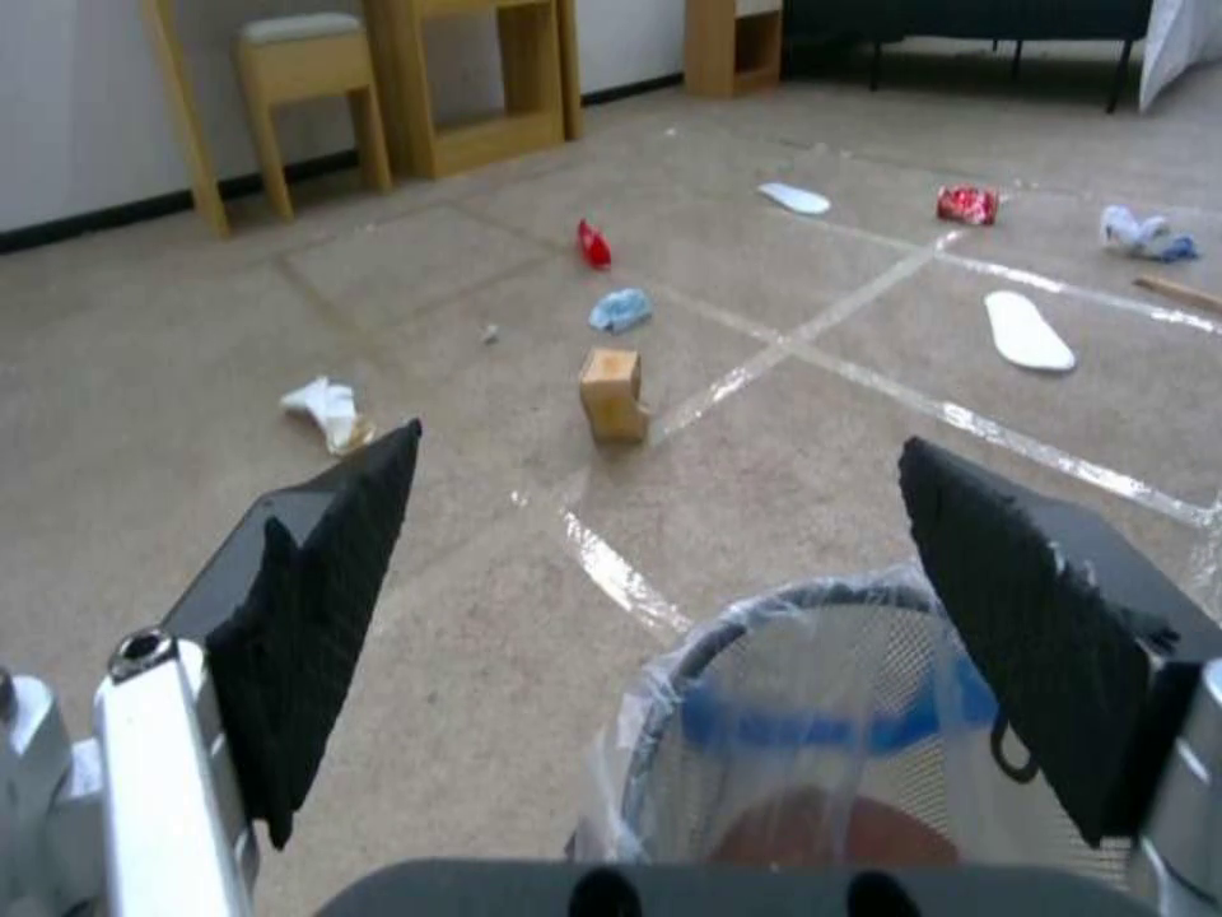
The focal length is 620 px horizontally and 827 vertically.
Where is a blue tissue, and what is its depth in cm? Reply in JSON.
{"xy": [621, 310], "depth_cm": 123.4}
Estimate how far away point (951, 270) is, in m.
1.34
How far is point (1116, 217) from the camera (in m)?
1.34
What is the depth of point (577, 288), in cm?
139.6
